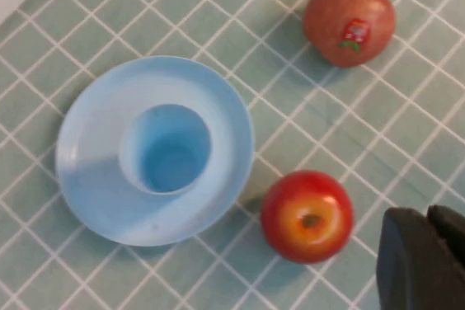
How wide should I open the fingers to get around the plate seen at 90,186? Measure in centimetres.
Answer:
19.2 cm
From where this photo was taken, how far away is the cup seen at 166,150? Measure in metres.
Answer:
0.473 m
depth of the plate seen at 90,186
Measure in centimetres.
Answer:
48.3 cm
